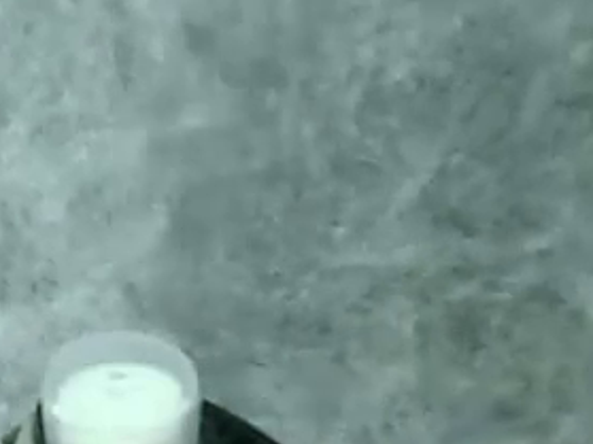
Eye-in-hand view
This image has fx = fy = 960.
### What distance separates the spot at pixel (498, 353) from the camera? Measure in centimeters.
15.5 centimeters from the camera.

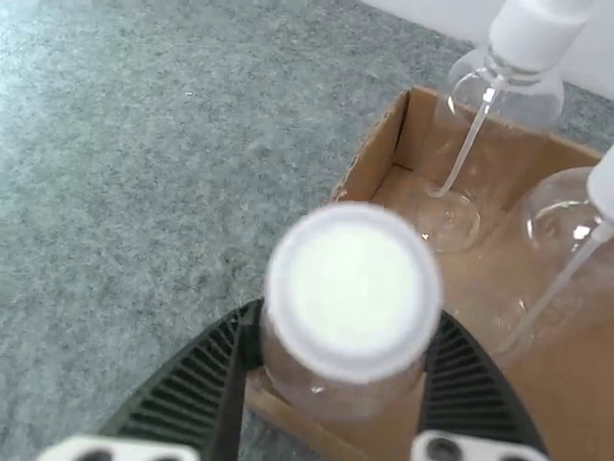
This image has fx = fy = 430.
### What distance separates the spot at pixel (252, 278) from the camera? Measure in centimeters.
21.6 centimeters from the camera.

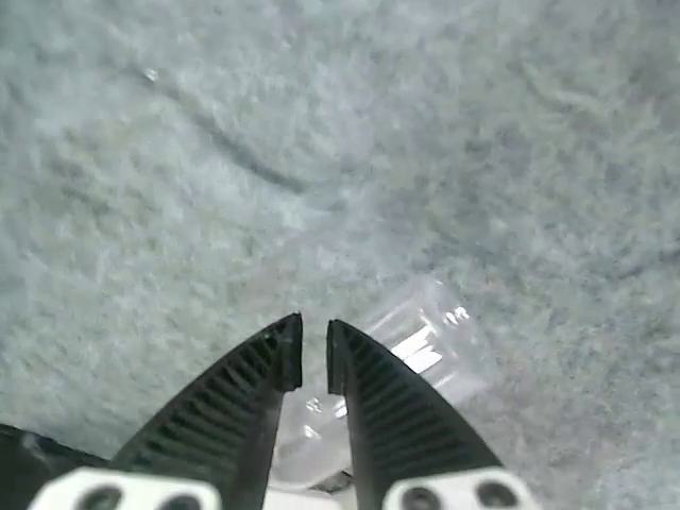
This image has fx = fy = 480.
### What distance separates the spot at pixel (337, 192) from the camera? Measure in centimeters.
15.9 centimeters from the camera.

